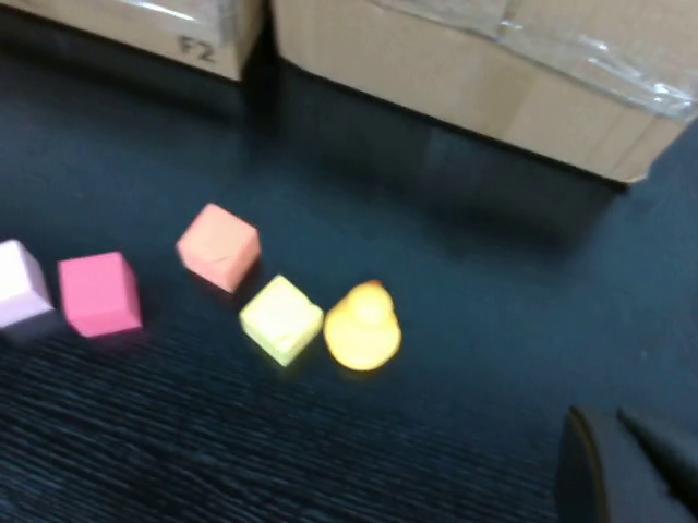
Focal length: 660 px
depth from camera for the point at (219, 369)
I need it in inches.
16.5 in.
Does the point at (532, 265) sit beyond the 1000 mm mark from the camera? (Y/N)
N.
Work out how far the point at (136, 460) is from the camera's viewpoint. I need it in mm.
395 mm.
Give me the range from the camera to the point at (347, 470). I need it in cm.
40.3 cm.
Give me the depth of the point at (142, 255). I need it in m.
0.443 m.
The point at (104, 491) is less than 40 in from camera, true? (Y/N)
Y.
